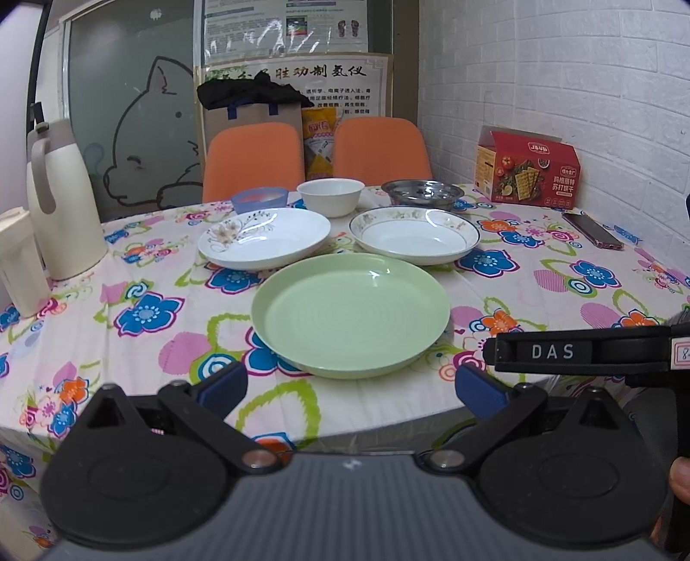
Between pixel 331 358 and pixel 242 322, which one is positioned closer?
pixel 331 358

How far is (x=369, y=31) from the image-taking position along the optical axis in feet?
3.846

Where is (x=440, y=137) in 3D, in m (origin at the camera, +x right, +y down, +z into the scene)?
(0.366, -0.649, 1.263)

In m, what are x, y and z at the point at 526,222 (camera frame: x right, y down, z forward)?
(0.312, -0.118, 0.525)

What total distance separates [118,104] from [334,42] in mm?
1139

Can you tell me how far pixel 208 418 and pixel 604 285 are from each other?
18.24 inches

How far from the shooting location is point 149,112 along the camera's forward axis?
1.186 meters

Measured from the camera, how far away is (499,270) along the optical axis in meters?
0.373

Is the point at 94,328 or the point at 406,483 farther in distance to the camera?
the point at 94,328

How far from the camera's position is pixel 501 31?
2.261 ft

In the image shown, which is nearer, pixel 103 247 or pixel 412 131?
pixel 103 247

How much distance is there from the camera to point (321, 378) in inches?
9.20

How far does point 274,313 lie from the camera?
29.8 centimetres

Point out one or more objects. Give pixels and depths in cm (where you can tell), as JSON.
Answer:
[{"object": "white container", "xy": [20, 263]}, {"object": "steel bowl", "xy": [421, 193]}, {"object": "blue plastic bowl", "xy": [259, 200]}, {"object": "cream thermos jug", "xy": [63, 203]}, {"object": "gold-rimmed deep plate", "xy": [414, 233], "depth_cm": 45.9}, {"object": "large green plate", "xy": [350, 313], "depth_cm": 30.2}]

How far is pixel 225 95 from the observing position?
108.4cm

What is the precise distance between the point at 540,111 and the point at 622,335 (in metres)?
0.829

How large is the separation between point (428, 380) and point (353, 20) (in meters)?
1.604

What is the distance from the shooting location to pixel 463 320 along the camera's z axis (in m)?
0.292
